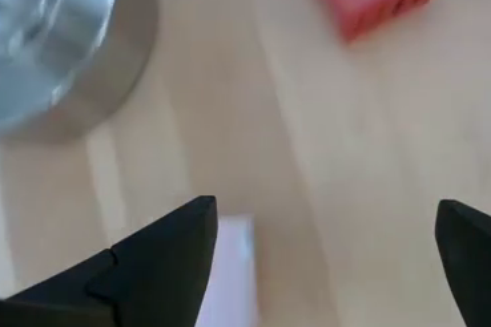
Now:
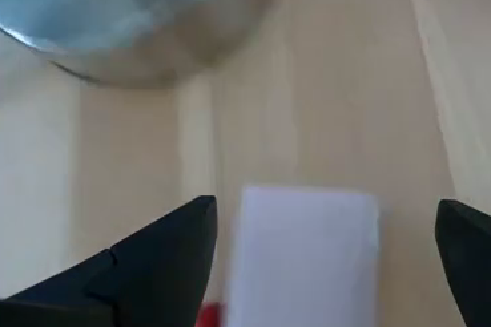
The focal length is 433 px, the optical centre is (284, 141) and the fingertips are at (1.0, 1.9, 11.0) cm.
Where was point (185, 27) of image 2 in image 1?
[85, 86]
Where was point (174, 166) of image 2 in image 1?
[93, 208]
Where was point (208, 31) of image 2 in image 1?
[102, 89]
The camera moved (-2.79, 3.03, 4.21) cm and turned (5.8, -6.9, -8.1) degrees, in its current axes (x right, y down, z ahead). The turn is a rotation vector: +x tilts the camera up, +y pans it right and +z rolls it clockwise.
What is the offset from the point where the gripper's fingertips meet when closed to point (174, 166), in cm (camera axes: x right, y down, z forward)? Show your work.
Match in image 1: (93, 208)
Lens distortion: small
Corrected for the turn = (93, 208) rotated by (-5.8, 6.9, 8.1) degrees = (139, 226)
Shift in y = 226 - 166 = 60 px
Pixels from centre = 226 - 141 = 85 px
Depth = (focal length × move down - pixels from centre × move ahead) / shift = (433 × 3.03 - 85 × 4.21) / 60 = (1311.99 - 357.85) / 60 = 954.14 / 60 = 15.9 cm
Right of the camera = (x - centre x) × depth / focal length = (174 - 284) × 15.9 / 433 = -4.0 cm
Down from the camera = (y - centre y) × depth / focal length = (166 - 141) × 15.9 / 433 = 0.9 cm
From the fingertips = (right, down, depth) - fingertips = (-4.0, 0.9, 15.9) - (1.0, 1.9, 11.0) = (-5.0, -1.0, 4.9) cm
If I closed now, would that point be between the fingertips? no
